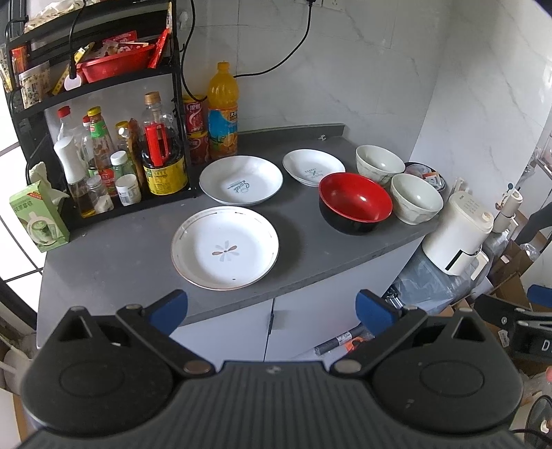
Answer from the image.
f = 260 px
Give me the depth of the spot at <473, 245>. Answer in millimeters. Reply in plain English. Along the camera's viewing axis, the spot at <473, 245> is 694 millimeters out.
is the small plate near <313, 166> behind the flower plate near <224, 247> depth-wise Yes
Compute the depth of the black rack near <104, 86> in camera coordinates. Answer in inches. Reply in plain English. The range from the camera to the black rack near <104, 86> is 14.1 inches.
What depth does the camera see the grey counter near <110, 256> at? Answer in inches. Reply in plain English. The distance from the camera to the grey counter near <110, 256> is 18.4 inches.
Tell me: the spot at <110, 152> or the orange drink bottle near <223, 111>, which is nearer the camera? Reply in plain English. Between the orange drink bottle near <223, 111> and the spot at <110, 152>, the nearer to the camera turns out to be the spot at <110, 152>.
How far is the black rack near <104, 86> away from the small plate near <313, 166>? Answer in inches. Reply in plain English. The segment joining the black rack near <104, 86> and the small plate near <313, 166> has a length of 23.6 inches.
